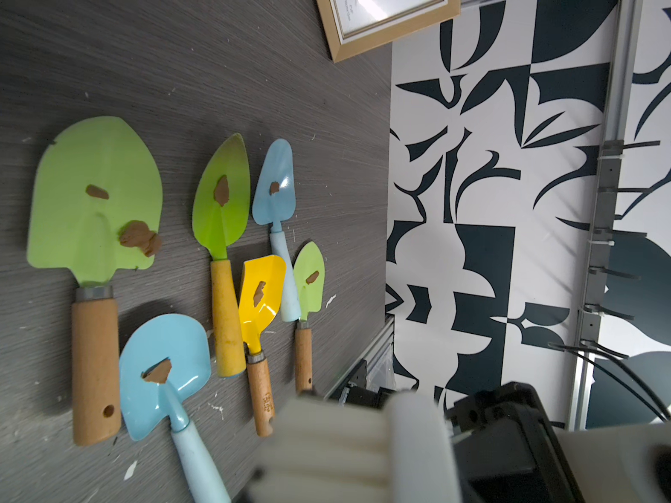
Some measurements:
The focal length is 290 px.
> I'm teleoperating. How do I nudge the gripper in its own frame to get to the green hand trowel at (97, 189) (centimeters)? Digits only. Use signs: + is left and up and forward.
[16.4, 3.6, 11.8]
